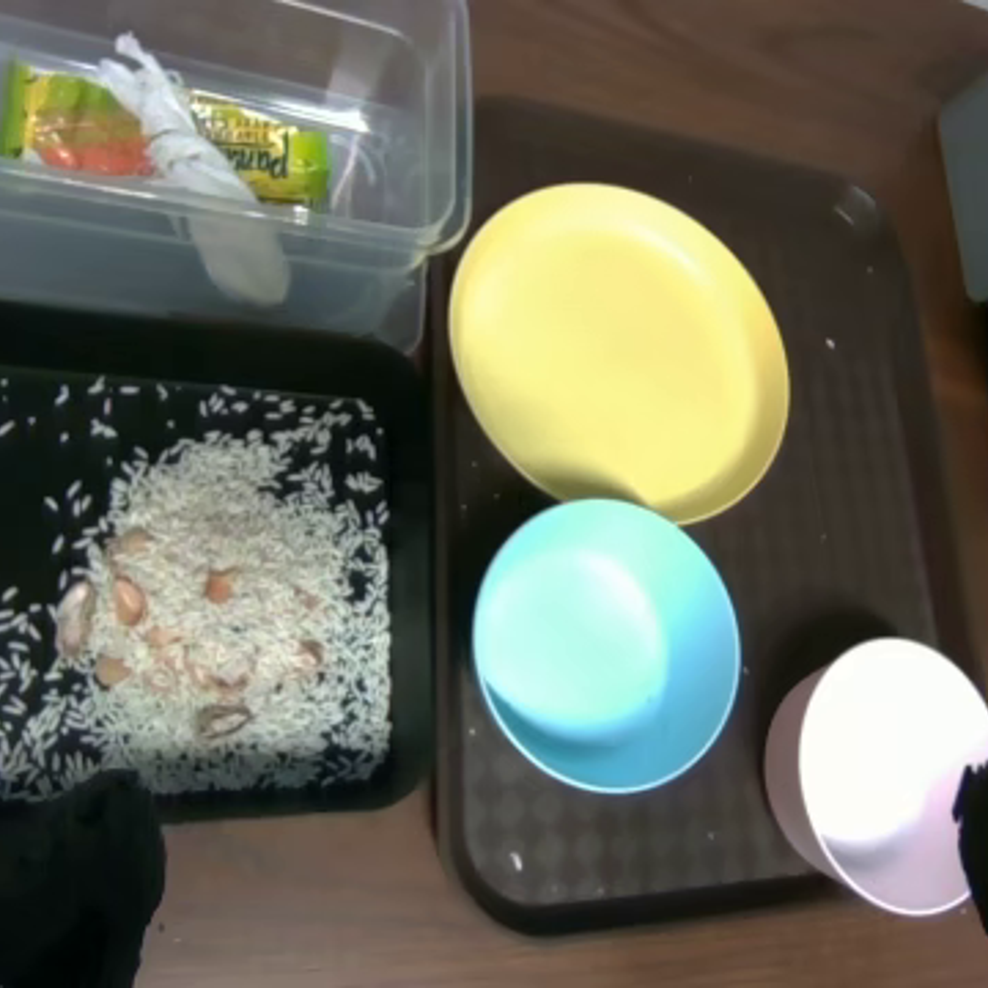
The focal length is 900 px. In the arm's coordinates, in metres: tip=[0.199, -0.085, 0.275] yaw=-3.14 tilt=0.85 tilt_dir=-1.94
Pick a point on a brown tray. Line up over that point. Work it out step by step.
Brown tray: pixel (574, 860)
Going straight down, the gripper lands at: (264, 793)
Error right in the image ≈ 0.129 m
Error up in the image ≈ -0.026 m
Image right, in the arm's axes = (cos(yaw), sin(yaw)) = (cos(-3.14), sin(-3.14)) = (-1.000, -0.002)
Image up, in the arm's axes = (-sin(yaw), cos(yaw)) = (0.002, -1.000)
Move = error right * image right + error up * image up = 0.129 * (-1.000, -0.002) + (-0.026) * (0.002, -1.000) = (-0.129, 0.026) m
Goal = tip + move = (0.199, -0.085) + (-0.129, 0.026) = (0.070, -0.059) m
Length of the move = sqrt((-0.129)^2 + 0.026^2) = 0.132 m
Already lined up (within 0.02 m)? 0.132 >= 0.02, so no
